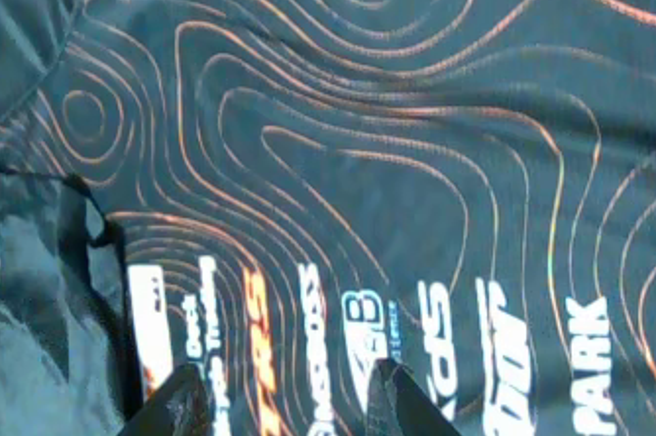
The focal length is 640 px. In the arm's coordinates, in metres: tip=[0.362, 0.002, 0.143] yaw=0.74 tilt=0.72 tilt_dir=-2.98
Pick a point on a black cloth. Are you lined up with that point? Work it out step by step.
Black cloth: pixel (478, 128)
Going straight down, the gripper lands at: (548, 259)
Offset right in the picture ~ -0.025 m
Offset up in the picture ~ 0.045 m
Picture right, in the arm's axes = (cos(yaw), sin(yaw)) = (cos(0.74), sin(0.74)) = (0.738, 0.674)
Picture up, in the arm's axes = (-sin(yaw), cos(yaw)) = (-0.674, 0.738)
Move = offset right * picture right + offset up * picture up = -0.025 * (0.738, 0.674) + 0.045 * (-0.674, 0.738) = (-0.049, 0.016) m
Target = tip + move = (0.362, 0.002) + (-0.049, 0.016) = (0.313, 0.018) m
Distance to move = sqrt((-0.049)**2 + 0.016**2) = 0.052 m
Lined up (within 0.02 m)? 0.052 >= 0.02, so no
